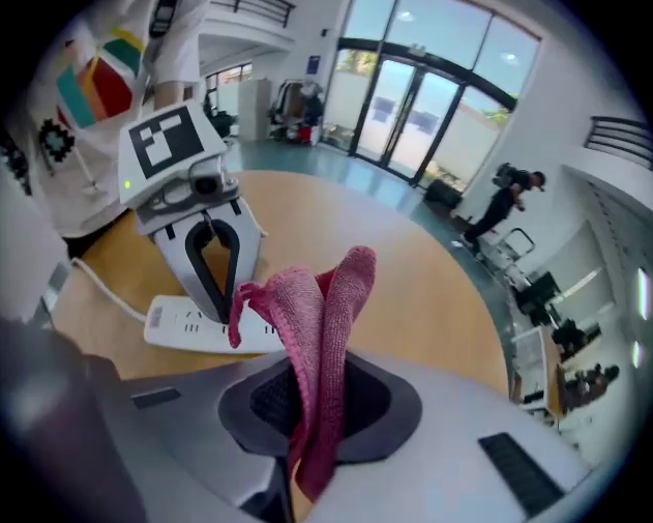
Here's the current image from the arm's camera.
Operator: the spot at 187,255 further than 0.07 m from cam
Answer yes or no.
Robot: yes
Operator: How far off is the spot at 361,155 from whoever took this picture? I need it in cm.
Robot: 299.2 cm
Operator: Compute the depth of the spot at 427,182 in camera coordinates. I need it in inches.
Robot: 105.4 in
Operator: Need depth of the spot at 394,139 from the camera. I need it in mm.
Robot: 2489 mm
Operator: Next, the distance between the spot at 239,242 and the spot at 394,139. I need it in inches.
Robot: 143.0 in
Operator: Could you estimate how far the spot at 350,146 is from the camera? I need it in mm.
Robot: 2961 mm
